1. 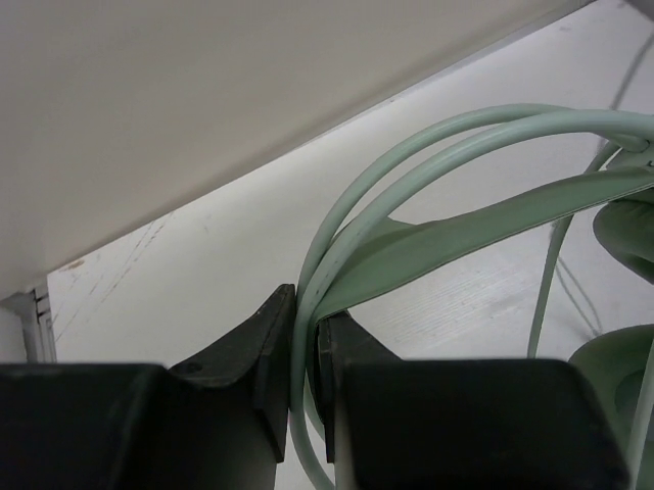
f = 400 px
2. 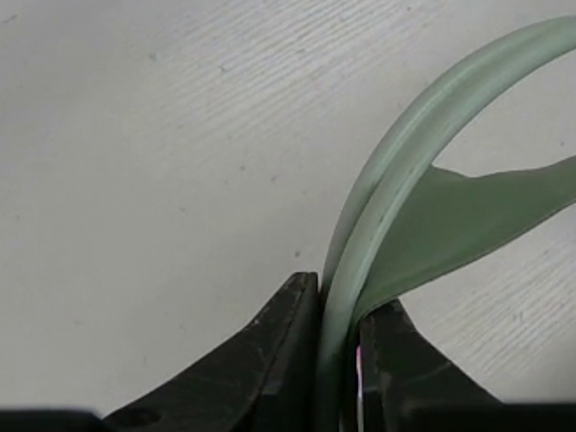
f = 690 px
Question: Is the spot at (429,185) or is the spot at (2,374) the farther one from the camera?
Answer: the spot at (2,374)

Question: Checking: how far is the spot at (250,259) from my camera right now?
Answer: roughly 429 mm

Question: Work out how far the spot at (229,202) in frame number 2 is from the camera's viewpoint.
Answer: roughly 428 mm

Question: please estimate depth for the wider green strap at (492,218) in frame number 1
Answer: roughly 119 mm

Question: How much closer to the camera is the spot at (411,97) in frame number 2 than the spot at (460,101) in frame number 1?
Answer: 216 mm

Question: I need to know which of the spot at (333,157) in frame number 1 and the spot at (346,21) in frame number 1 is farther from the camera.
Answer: the spot at (333,157) in frame number 1

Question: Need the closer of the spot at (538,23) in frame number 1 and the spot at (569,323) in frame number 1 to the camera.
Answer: the spot at (569,323) in frame number 1

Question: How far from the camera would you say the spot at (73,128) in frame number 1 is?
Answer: roughly 491 mm

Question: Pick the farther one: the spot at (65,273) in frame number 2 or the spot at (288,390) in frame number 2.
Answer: the spot at (65,273) in frame number 2

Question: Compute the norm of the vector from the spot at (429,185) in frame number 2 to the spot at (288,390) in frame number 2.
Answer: roughly 56 mm

